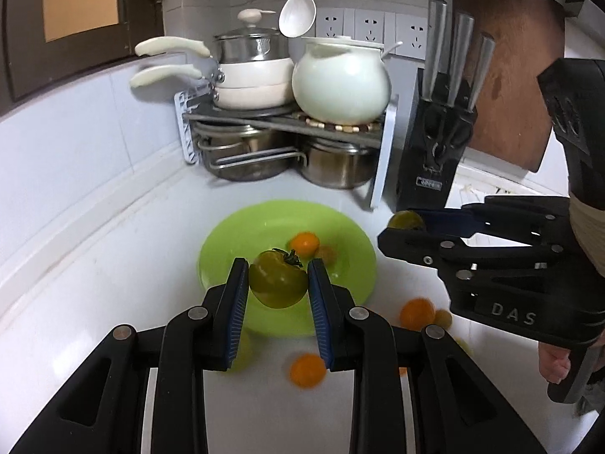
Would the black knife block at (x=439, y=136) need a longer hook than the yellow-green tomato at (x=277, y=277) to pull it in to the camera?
Yes.
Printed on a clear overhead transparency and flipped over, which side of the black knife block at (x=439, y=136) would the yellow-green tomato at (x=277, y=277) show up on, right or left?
Right.
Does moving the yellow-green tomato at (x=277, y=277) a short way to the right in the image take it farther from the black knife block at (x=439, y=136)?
No.
